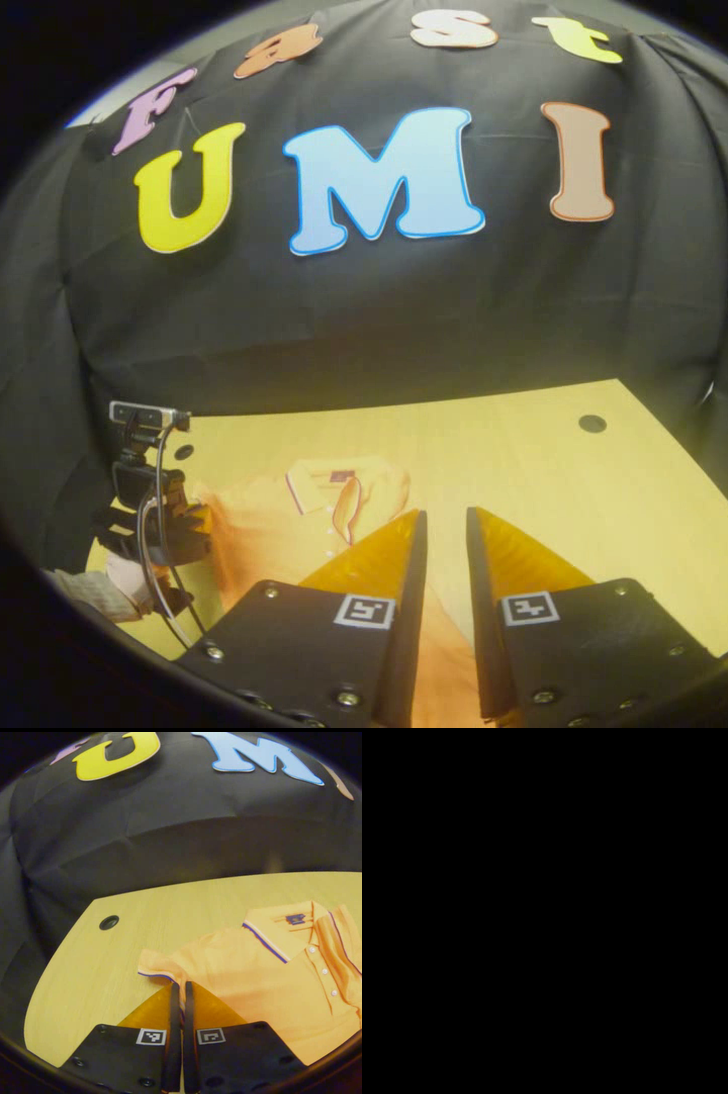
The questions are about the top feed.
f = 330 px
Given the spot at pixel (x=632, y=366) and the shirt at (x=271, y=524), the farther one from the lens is the spot at pixel (x=632, y=366).
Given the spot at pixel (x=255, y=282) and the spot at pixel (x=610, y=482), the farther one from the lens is the spot at pixel (x=255, y=282).
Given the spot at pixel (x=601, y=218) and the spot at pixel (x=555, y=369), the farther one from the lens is the spot at pixel (x=555, y=369).
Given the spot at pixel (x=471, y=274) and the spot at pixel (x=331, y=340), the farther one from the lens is the spot at pixel (x=331, y=340).
